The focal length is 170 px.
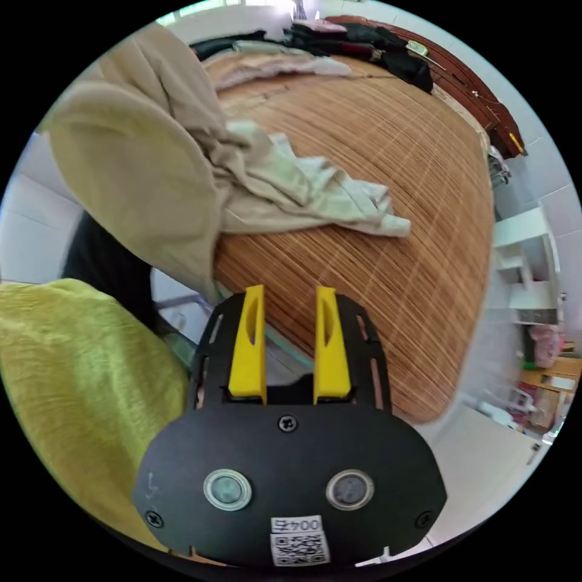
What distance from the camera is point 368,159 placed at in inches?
9.36

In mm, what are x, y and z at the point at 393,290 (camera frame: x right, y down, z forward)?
(140, -6, 209)

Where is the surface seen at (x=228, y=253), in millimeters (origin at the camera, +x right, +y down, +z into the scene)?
(-75, -49, 189)

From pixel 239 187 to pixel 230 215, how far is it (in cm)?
4.6

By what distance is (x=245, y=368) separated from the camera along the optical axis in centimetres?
6.6

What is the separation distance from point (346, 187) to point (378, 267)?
0.371 ft

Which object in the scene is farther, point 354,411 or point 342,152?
point 342,152

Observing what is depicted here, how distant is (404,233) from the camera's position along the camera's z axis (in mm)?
200

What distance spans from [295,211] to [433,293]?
24.8 cm

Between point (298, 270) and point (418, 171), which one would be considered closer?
point (298, 270)

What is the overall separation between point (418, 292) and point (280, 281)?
20.6 cm

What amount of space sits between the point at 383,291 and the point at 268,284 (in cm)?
14.8

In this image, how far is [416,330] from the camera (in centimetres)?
20.7

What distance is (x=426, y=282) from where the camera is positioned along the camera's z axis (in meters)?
0.221

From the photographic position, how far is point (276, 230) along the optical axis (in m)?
0.193

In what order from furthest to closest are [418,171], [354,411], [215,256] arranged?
[418,171]
[215,256]
[354,411]

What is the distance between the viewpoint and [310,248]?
19.9 cm

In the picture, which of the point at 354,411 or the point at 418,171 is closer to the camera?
the point at 354,411

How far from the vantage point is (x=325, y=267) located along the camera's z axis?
7.82 inches

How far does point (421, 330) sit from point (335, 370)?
226 mm

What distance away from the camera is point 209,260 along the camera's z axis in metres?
0.180

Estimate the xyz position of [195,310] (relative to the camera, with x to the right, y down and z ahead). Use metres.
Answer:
(-0.456, 0.071, 0.727)

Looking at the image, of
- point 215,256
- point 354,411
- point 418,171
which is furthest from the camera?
point 418,171
